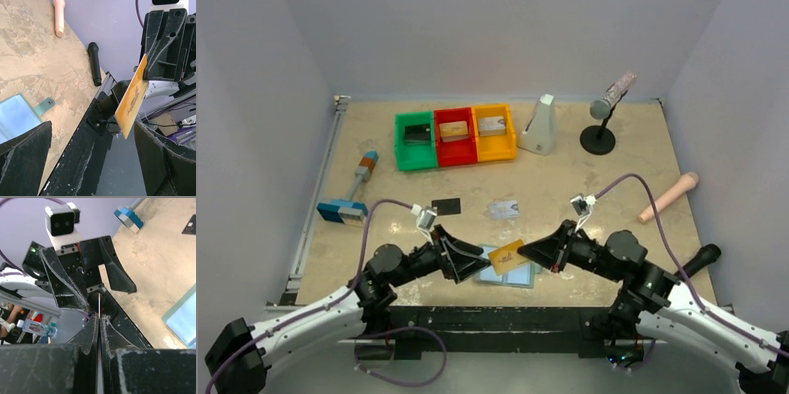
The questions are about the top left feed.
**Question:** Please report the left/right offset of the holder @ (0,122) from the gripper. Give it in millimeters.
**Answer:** 154 mm to the left

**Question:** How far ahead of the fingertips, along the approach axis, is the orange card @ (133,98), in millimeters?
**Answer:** approximately 34 mm

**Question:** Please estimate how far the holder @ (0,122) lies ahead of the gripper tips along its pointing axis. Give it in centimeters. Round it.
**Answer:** approximately 6 cm

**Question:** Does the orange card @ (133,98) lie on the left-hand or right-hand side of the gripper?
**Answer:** right

